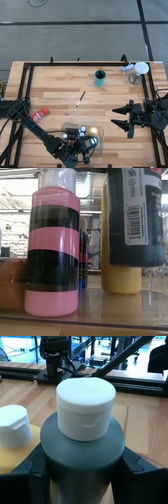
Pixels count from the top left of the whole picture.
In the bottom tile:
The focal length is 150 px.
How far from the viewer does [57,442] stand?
2.98 inches

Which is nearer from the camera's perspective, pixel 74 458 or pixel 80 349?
pixel 74 458

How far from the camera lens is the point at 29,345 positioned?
13.350 ft

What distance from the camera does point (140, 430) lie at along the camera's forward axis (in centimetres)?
35.6

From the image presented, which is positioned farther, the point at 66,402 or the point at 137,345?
the point at 137,345

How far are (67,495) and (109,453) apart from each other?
37 mm

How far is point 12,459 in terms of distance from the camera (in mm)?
104

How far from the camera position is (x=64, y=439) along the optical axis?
76mm

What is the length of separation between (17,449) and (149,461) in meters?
0.246

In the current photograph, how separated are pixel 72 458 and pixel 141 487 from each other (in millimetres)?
30

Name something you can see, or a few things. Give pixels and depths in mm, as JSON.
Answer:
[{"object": "yellow bottle", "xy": [8, 446], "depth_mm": 106}, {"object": "white cap", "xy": [85, 406], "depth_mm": 62}, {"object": "dark grey bottle", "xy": [81, 448], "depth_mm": 73}]

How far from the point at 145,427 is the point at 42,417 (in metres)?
0.245

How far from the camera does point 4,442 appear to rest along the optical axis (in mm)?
105

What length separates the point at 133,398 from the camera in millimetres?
468

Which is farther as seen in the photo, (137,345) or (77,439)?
(137,345)

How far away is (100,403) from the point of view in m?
0.063

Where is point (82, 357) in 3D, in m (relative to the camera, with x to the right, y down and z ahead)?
(-0.041, -1.056, 2.620)

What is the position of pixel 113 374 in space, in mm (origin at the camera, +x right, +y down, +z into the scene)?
(112, -177, 613)
